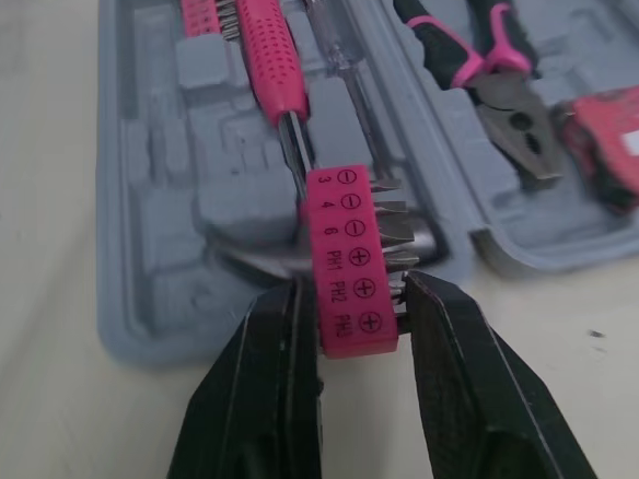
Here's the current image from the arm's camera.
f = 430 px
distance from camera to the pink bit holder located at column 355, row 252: 9.6 cm.
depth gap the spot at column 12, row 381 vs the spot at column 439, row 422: 7.2 cm.
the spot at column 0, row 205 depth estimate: 17.7 cm.
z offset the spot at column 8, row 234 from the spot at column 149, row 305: 2.5 cm.
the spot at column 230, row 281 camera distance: 14.8 cm.
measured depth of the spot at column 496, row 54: 17.7 cm.
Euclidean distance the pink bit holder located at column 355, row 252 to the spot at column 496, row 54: 13.2 cm.
